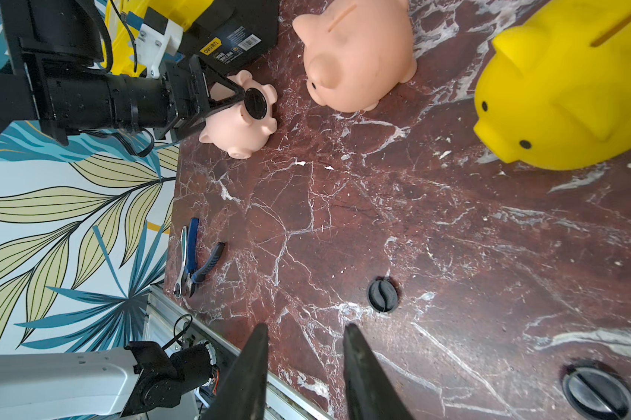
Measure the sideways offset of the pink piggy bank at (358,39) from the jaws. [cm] 4.8 to the right
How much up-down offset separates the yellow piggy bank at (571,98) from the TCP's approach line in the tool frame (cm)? 7.0 up
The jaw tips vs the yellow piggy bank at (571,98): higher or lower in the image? lower
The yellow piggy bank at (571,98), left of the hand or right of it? right
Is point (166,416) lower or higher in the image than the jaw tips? lower
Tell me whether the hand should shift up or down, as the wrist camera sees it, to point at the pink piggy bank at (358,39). up
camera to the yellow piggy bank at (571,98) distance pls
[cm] 13.5
